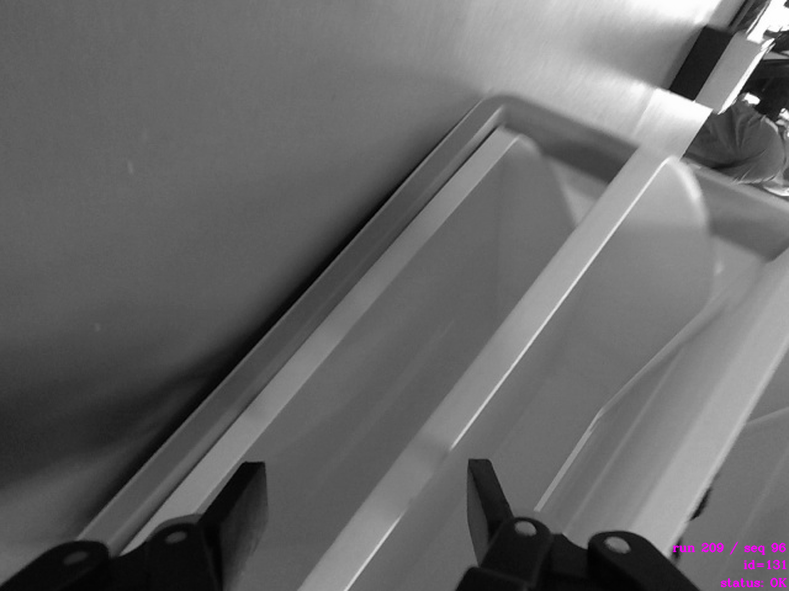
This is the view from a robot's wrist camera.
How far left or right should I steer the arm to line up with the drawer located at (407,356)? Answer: Right: 1.5 cm
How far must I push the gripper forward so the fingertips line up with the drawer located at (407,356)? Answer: 7.7 cm
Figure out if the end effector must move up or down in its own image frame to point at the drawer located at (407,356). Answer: Up
